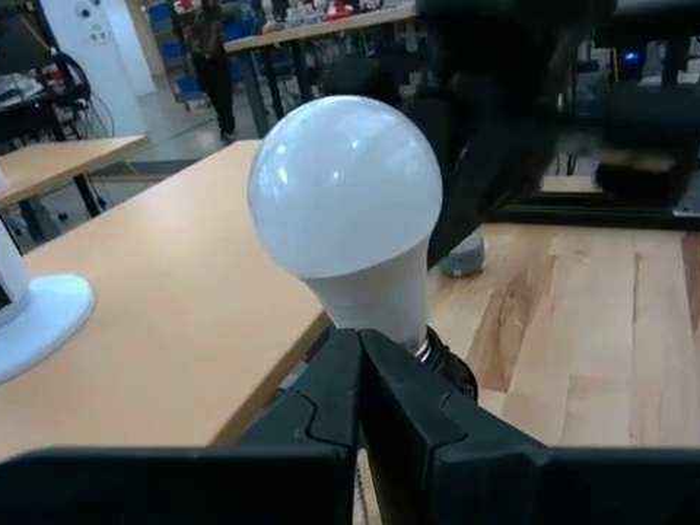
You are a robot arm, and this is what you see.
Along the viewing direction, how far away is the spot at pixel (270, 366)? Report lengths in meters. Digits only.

0.488

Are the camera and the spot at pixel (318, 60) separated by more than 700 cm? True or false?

false

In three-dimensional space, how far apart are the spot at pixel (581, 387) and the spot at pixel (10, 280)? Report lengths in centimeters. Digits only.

69.4

